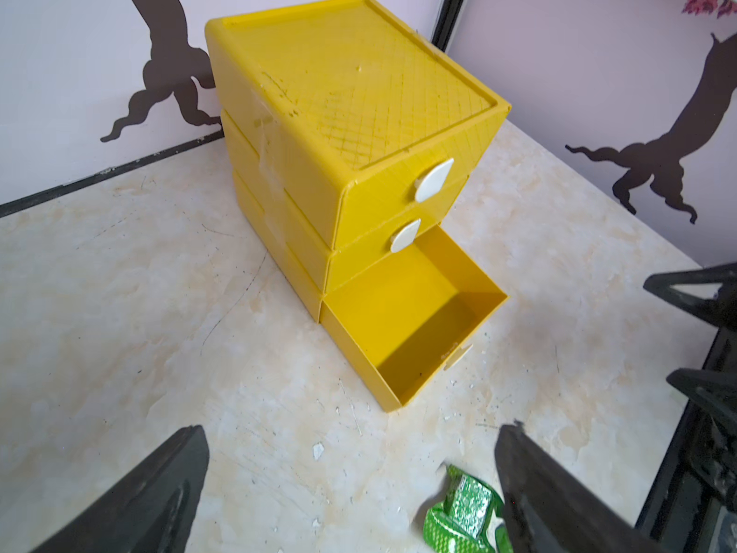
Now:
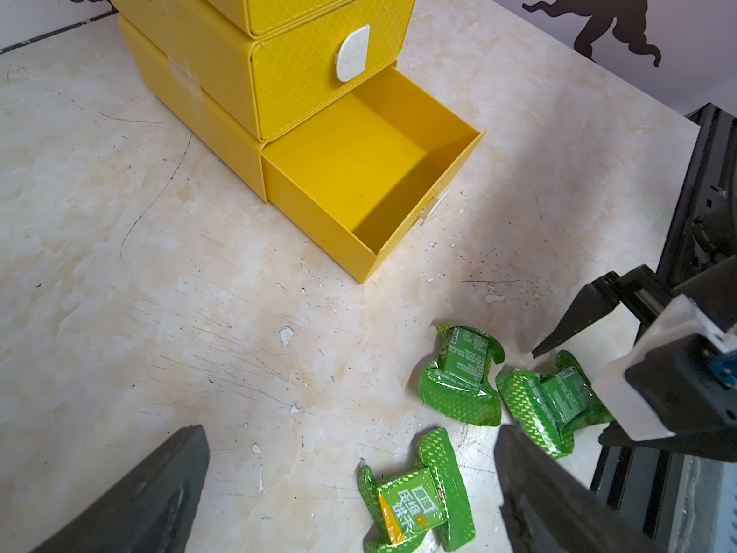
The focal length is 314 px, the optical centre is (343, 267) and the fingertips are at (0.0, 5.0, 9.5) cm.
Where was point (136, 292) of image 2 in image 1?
[207, 389]
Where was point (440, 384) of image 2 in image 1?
[443, 527]
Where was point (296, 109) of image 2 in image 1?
[355, 270]
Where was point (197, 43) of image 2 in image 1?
[291, 225]
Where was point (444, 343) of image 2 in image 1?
[452, 486]
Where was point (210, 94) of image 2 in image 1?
[292, 249]
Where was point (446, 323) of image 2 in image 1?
[456, 466]
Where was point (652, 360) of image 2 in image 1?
out of view
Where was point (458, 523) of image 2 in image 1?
out of view
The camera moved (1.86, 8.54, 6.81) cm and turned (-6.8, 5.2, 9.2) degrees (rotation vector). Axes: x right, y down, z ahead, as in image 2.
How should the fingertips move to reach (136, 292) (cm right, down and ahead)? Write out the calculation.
In image 1: (207, 389)
Lens distortion: small, but non-square pixels can throw off triangulation
Depth ≈ 26.2 cm
Right of the camera ≈ -17.4 cm
Down from the camera ≈ 2.0 cm
Offset = (right, down, depth) − fingertips = (-17.4, 2.0, 26.2) − (0.0, 5.0, 9.5) = (-17.4, -3.0, 16.7) cm
Between the fingers? no
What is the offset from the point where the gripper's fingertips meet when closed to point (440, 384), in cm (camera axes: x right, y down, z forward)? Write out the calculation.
In image 1: (443, 527)
Lens distortion: small, but non-square pixels can throw off triangulation
Depth ≈ 25.5 cm
Right of the camera ≈ 7.9 cm
Down from the camera ≈ 8.9 cm
Offset = (right, down, depth) − fingertips = (7.9, 8.9, 25.5) − (0.0, 5.0, 9.5) = (7.9, 3.9, 16.0) cm
Between the fingers? no
